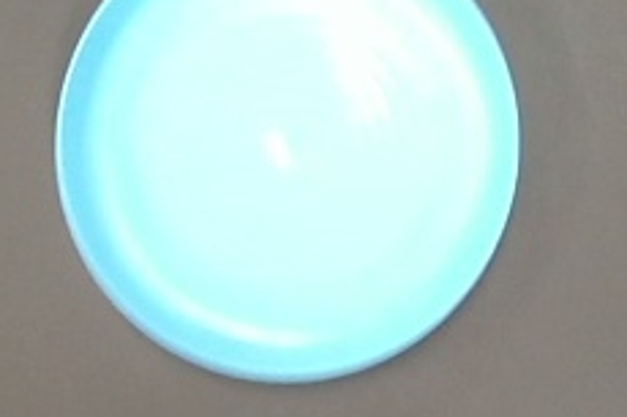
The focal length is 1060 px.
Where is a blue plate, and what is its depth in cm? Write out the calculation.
Pixel: (287, 145)
Edges: (55, 145), (519, 145)
Size in pixels = 519 - 55 = 464 px
Real size ≈ 18.6 cm
Depth = focal length × real size / size in pixels = 1060 × 18.6 / 464 = 42.5 cm
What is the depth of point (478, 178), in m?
0.429
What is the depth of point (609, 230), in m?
0.439
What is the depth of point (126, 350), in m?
0.454
